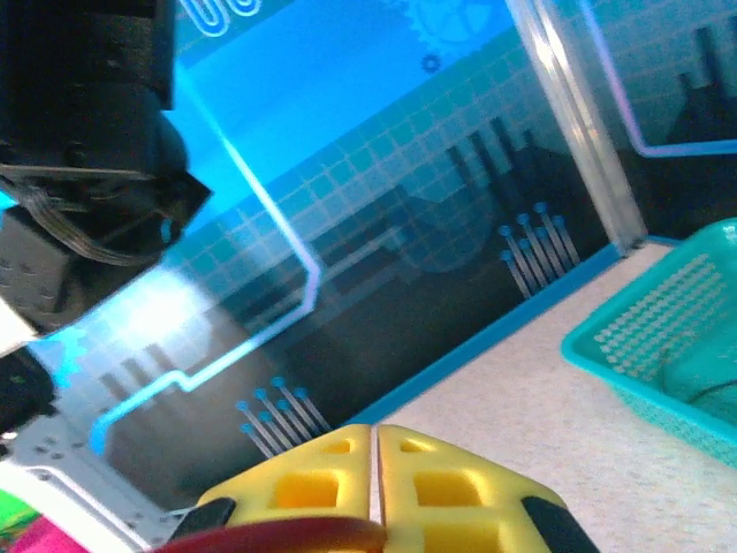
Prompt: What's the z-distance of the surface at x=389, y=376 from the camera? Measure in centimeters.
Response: Approximately 79.6 cm.

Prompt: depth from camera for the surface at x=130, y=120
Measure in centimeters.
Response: Approximately 11.8 cm.

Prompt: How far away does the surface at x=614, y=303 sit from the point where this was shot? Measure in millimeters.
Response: Approximately 487 mm.

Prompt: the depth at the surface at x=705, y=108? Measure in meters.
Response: Approximately 0.550 m.

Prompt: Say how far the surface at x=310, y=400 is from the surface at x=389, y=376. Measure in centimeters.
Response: Approximately 14.4 cm.

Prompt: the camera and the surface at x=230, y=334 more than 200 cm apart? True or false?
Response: False.

